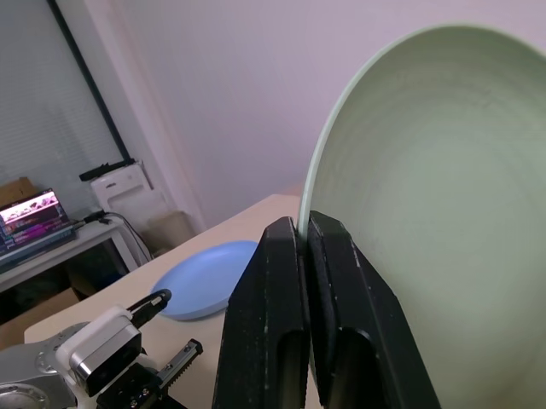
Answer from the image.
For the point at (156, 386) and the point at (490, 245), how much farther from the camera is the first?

~10.3 cm

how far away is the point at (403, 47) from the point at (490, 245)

~8.9 cm

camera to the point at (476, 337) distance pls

~13.0 cm

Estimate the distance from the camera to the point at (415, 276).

~12.4 cm

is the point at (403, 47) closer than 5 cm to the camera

No

